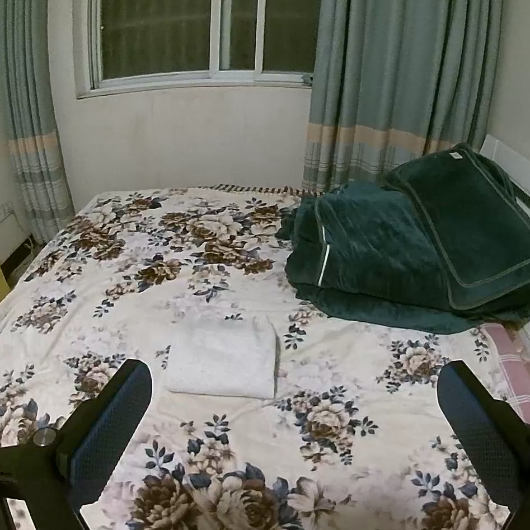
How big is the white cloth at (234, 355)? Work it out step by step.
Real span ≈ 29.9 cm
Edge pixels: (169, 352), (276, 358)
Span in the image = √((276 − 169)² + (358 − 352)²) = 107 px
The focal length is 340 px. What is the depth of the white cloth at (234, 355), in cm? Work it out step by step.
Distance from the camera = focal length × real span ÷ span in the image = 340 × 29.9 ÷ 107 = 95.0 cm
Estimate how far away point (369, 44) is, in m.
1.476
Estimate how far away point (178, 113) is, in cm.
176.4
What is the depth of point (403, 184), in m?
1.299
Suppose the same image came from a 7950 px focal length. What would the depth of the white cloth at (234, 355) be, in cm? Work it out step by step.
Distance from the camera = focal length × real span ÷ span in the image = 7950 × 29.9 ÷ 107 = 2221.5 cm
